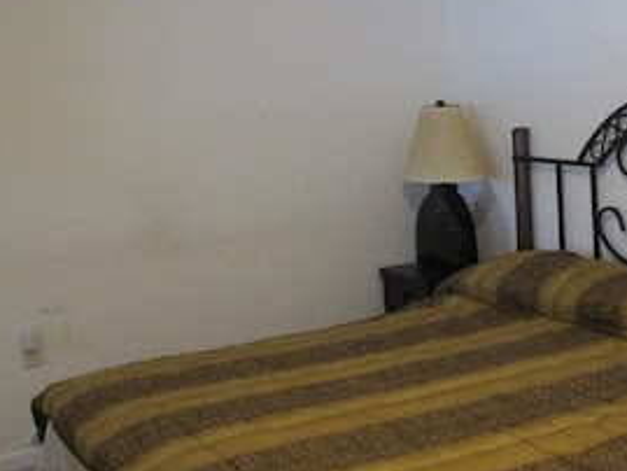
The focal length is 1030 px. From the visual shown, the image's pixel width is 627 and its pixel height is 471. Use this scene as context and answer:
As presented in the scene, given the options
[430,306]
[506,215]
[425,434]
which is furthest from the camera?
[506,215]

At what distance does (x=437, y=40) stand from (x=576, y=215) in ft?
3.50

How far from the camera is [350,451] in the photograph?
229cm

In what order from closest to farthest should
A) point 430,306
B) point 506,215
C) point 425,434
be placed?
point 425,434 → point 430,306 → point 506,215

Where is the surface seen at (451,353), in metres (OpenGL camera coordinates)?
(0.40, -0.34, -2.98)

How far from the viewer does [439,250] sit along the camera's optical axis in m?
4.00

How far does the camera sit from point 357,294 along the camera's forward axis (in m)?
4.29

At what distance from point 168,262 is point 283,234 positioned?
46cm

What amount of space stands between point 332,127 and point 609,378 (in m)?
1.86

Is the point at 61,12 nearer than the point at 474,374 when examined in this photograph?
No

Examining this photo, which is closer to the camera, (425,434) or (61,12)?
(425,434)

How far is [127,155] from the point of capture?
3821mm

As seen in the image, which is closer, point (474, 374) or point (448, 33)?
point (474, 374)

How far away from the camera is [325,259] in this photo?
13.8 feet

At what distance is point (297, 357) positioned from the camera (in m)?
3.06

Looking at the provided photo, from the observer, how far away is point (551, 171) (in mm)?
3813

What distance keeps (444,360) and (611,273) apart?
668 millimetres

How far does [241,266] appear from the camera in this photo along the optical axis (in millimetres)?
4049

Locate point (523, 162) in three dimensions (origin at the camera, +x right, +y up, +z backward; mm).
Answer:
(804, 281, -3876)

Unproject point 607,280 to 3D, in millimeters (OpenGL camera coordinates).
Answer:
(910, -142, -3125)

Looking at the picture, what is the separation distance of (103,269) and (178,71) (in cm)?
77

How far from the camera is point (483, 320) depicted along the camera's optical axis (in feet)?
10.8

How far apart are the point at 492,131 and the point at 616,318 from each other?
1.34 m
